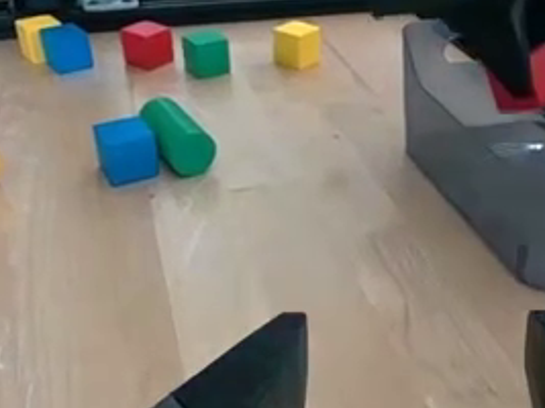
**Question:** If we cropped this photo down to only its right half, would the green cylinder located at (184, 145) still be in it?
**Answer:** no

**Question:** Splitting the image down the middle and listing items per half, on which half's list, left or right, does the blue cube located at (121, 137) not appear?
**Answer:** right

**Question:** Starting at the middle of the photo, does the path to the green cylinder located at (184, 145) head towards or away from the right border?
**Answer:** away from

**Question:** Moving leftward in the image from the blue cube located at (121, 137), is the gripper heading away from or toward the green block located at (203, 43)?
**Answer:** away from

